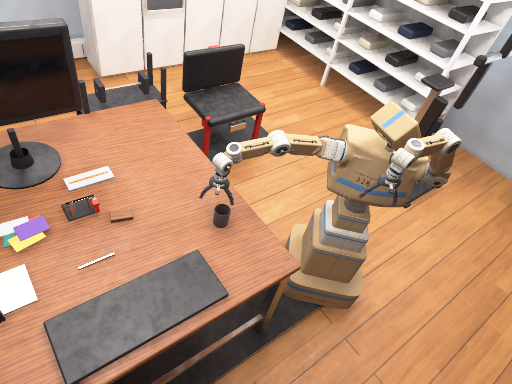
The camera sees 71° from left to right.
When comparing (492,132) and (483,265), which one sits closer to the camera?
(483,265)

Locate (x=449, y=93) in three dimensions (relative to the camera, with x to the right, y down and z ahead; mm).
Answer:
(1952, -994, 3652)

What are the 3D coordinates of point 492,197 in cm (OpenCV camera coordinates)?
(232.3, 5.4, 355.5)

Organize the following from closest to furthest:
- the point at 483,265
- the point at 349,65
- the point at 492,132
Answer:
the point at 483,265 → the point at 492,132 → the point at 349,65

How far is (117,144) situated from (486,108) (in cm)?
367.0

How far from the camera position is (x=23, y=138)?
1938 millimetres

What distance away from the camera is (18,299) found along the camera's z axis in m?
1.347

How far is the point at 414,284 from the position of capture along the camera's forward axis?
2.655 metres

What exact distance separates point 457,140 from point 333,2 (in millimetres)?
3149

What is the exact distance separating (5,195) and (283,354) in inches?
66.24

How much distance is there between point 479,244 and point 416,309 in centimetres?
102.8

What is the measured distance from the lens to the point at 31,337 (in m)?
1.275

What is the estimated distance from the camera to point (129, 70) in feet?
12.776

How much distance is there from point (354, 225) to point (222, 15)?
3.200 meters

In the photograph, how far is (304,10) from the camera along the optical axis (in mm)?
4541

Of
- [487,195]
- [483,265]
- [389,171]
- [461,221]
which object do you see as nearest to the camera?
[389,171]

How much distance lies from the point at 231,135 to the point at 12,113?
1.958 meters

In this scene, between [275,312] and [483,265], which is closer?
[275,312]

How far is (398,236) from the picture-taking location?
296.2cm

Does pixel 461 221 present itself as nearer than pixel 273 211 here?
No

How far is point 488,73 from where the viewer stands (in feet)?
11.974

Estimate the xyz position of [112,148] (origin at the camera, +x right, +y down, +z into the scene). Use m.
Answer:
(-0.796, -0.241, 2.007)

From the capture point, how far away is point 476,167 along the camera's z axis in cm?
387.2
